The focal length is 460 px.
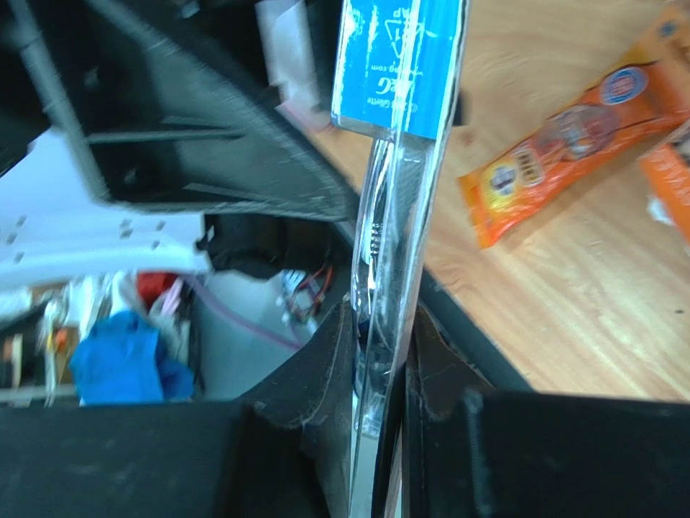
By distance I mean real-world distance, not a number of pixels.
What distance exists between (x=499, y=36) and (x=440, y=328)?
10.24 inches

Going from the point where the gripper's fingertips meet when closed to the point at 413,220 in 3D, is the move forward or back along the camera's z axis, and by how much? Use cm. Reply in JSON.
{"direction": "back", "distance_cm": 6.1}

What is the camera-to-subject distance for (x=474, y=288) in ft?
1.27

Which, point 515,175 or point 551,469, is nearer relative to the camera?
point 551,469

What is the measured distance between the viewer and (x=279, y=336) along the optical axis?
24.15 inches

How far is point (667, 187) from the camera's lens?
25.4 cm

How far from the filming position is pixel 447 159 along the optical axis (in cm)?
42.1

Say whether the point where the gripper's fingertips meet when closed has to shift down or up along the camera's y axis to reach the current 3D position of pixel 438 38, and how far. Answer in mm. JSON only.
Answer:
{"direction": "up", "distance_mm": 56}

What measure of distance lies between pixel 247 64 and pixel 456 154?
0.25 meters

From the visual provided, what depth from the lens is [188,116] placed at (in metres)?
0.14

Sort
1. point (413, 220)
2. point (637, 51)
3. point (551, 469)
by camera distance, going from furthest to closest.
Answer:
1. point (637, 51)
2. point (413, 220)
3. point (551, 469)

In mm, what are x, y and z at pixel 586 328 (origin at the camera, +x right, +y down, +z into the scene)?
(167, 48, 309)

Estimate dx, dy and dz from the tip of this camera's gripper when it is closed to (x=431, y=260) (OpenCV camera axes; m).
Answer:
(0.071, -0.016, 0.276)

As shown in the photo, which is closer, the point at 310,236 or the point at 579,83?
the point at 579,83

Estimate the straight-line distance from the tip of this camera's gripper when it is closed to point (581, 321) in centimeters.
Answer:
22.7

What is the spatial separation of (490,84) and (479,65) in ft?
0.08

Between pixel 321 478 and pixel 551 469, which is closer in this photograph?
pixel 551 469

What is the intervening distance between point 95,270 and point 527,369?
15.22 inches

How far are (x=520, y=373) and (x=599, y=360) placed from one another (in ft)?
0.23

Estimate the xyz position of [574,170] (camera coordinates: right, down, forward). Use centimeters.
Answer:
(15.3, -5.9, 29.7)

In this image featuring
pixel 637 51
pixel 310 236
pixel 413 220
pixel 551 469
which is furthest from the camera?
pixel 310 236

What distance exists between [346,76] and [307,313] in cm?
48.2

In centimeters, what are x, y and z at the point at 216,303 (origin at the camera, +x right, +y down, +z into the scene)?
(-20.9, 7.4, 77.7)

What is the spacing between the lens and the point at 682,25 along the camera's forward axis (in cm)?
26.1

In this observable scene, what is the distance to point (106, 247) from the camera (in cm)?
41.9

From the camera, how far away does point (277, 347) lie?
2.030 feet

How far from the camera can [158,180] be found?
15.5 centimetres
